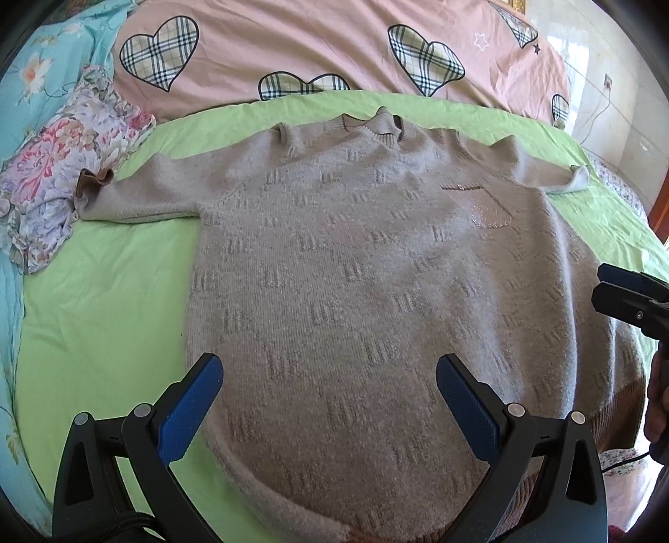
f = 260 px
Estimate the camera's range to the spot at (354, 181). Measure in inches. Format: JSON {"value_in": 11.5}
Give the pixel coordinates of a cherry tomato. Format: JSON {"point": null}
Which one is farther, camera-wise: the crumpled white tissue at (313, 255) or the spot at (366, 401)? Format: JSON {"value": null}
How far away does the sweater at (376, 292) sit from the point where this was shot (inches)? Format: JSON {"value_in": 7.8}
